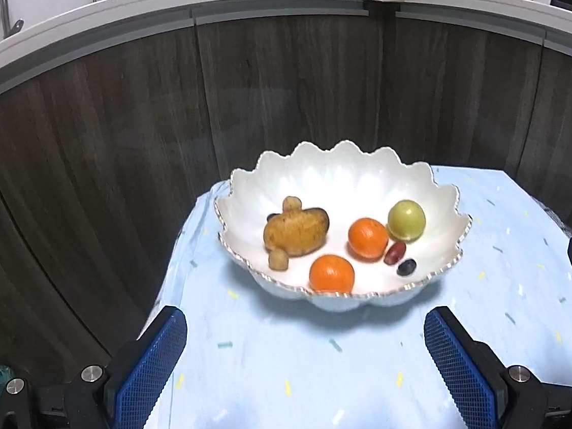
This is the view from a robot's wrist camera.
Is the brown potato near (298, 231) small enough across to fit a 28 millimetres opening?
no
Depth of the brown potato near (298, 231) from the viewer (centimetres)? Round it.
33 centimetres
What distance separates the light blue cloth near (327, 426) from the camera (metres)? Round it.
0.21 metres
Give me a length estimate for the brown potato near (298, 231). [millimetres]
73 millimetres
